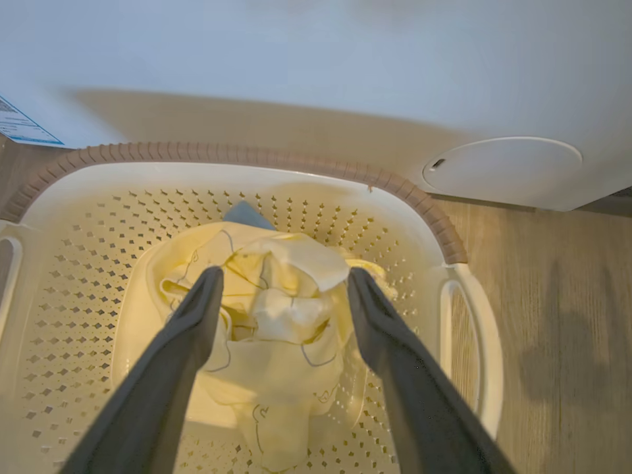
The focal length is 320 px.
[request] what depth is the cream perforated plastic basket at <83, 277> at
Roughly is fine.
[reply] 25 centimetres.
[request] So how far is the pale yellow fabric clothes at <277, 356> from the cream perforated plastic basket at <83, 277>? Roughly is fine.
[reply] 18 centimetres.
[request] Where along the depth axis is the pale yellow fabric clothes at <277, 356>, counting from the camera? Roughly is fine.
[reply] 20 centimetres.
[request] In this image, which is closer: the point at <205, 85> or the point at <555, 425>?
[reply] The point at <205, 85>.
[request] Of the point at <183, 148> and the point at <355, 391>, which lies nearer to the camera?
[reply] The point at <183, 148>.
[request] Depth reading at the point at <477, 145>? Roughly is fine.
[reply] 24 centimetres.
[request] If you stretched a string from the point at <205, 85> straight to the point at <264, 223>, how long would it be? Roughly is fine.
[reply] 11 centimetres.
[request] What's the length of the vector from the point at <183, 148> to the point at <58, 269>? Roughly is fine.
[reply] 14 centimetres.
